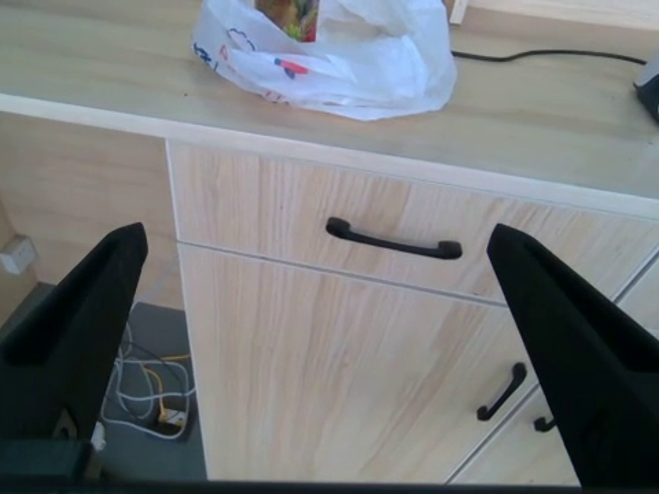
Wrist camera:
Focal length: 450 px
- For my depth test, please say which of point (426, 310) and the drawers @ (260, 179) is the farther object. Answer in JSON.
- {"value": "point (426, 310)"}
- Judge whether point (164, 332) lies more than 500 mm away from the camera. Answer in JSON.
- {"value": true}
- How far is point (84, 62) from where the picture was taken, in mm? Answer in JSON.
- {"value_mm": 458}
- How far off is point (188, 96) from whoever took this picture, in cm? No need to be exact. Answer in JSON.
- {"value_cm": 42}
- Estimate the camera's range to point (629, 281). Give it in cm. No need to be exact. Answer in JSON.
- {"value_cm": 45}
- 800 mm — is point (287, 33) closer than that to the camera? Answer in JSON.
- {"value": true}
